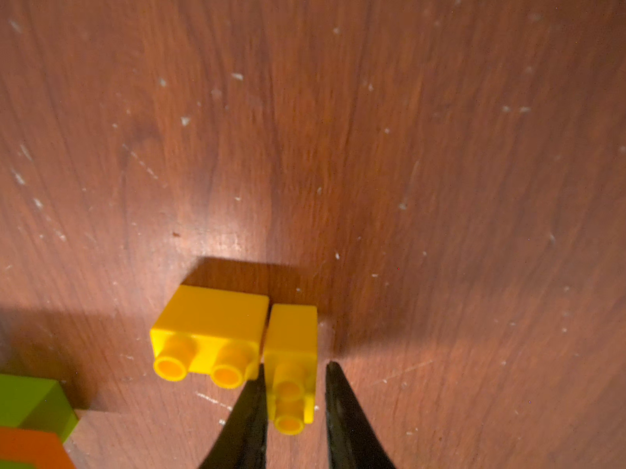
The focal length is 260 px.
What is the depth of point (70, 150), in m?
0.072
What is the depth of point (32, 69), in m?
0.064
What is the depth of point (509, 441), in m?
0.118
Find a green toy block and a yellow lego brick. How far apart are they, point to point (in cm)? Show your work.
Green toy block: at (10, 401), depth ≈ 10.8 cm
Yellow lego brick: at (206, 333), depth ≈ 7.4 cm
Difference across the image ≈ 10.1 cm
Depth difference = 10.8 − 7.4 = 3.4 cm
Straight-line distance = √(difference across the image² + depth difference²) = √(10.1² + 3.4²) = 10.7 cm
